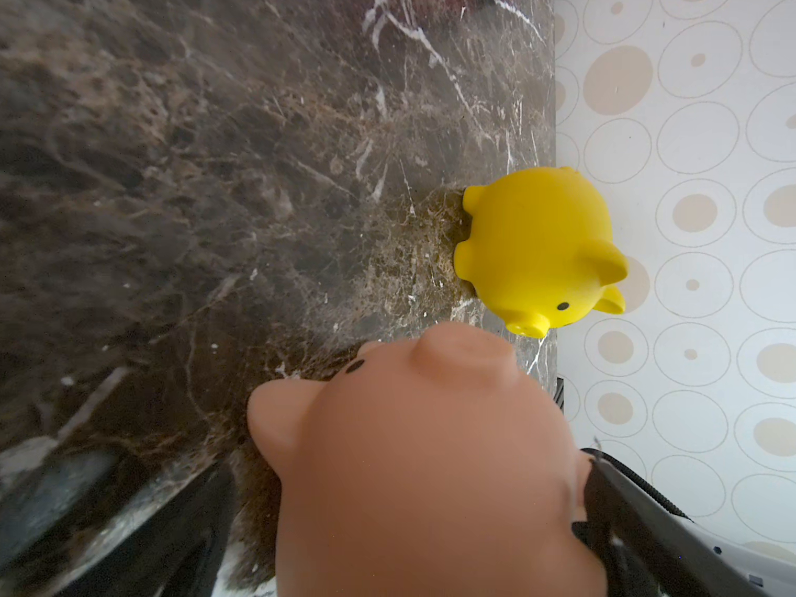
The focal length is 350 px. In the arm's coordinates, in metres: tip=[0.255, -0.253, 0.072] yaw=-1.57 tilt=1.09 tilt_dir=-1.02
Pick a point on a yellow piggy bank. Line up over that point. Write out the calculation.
Yellow piggy bank: at (542, 264)
Going straight down, the gripper lands at: (259, 432)
Gap right in the picture ≈ 0.155 m
Gap up in the picture ≈ 0.063 m
Picture right, in the arm's axes = (cos(yaw), sin(yaw)) = (cos(-1.57), sin(-1.57)) = (0.001, -1.000)
Picture up, in the arm's axes = (-sin(yaw), cos(yaw)) = (1.000, 0.001)
Move = gap right × picture right + gap up × picture up = 0.155 × (0.001, -1.000) + 0.063 × (1.000, 0.001) = (0.063, -0.155) m
New position = tip + move = (0.255, -0.253) + (0.063, -0.155) = (0.318, -0.408) m
Length of the move = √(0.063² + (-0.155)²) = 0.167 m
Lined up to begin with (within 0.02 m)? 0.167 ≥ 0.02, so no
